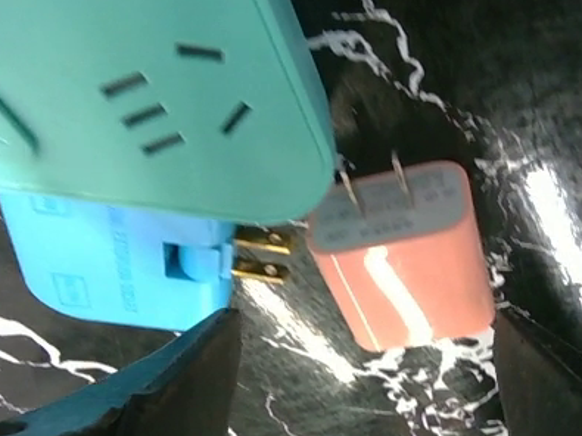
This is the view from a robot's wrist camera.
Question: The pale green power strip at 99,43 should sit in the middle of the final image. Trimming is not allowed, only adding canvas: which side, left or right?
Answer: Left

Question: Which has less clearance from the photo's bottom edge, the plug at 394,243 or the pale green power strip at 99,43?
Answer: The plug

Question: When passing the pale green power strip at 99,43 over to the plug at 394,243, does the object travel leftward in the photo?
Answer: No

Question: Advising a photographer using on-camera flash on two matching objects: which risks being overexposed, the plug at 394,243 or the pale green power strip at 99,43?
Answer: The pale green power strip

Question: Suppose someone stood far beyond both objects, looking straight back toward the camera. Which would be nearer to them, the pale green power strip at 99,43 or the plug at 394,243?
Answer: The plug

